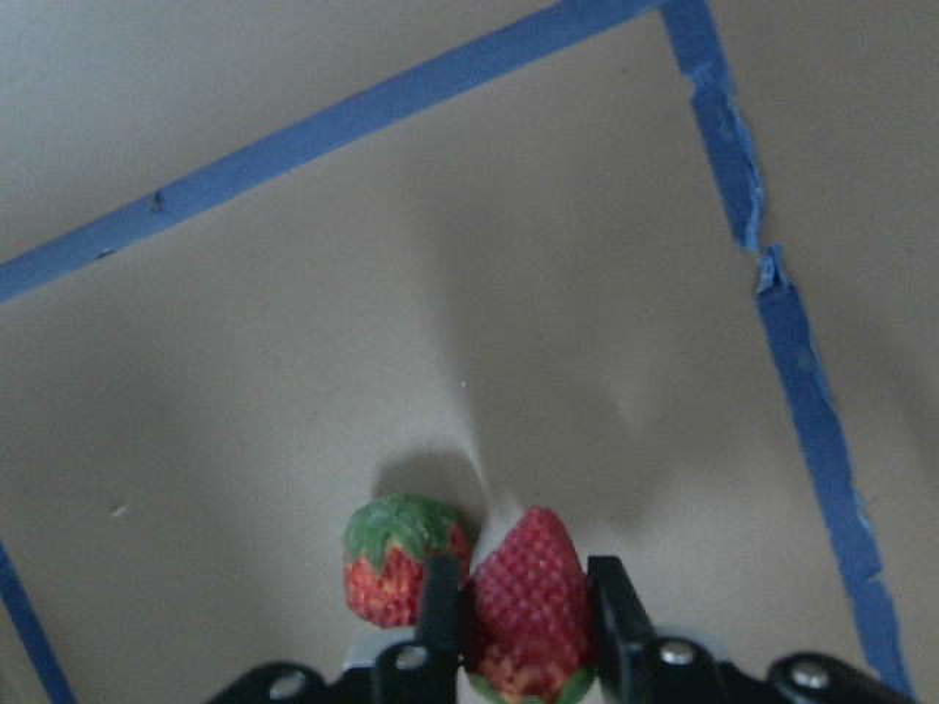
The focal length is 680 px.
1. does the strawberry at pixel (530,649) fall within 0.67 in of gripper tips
no
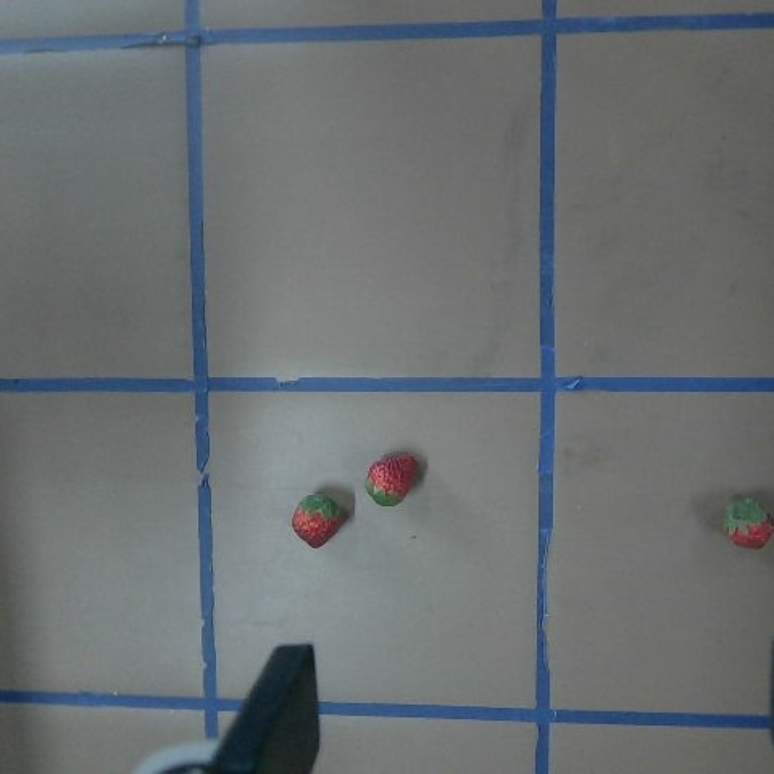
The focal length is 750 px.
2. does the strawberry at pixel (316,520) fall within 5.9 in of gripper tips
no
